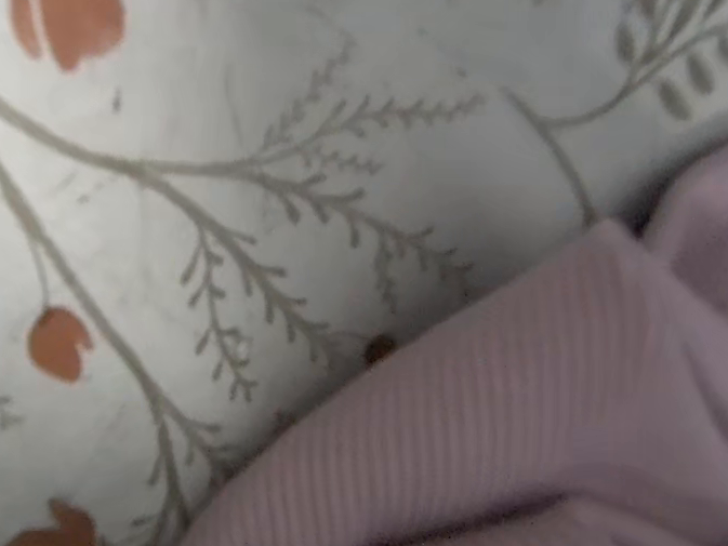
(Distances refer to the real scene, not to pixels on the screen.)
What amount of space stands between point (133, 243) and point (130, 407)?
0.018 meters

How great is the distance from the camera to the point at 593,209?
0.116 m

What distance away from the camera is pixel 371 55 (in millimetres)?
81

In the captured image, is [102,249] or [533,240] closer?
[102,249]

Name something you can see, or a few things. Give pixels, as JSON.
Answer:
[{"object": "cloth", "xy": [517, 418]}]

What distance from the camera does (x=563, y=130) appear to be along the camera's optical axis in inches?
4.14

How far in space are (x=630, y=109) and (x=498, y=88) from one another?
0.027 metres

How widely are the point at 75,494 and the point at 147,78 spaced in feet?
0.142

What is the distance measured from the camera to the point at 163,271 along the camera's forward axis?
7.4 cm

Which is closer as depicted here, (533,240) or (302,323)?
(302,323)

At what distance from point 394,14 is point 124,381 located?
4.7 centimetres

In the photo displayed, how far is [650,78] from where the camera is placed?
0.369 feet

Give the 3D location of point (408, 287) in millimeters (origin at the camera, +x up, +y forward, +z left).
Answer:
(-2, 98, -5)

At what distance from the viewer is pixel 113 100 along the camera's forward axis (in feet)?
0.212

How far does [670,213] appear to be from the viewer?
0.117 meters

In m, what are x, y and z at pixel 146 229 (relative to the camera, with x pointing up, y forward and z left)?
(0.004, 0.071, 0.022)

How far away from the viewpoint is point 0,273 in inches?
2.49
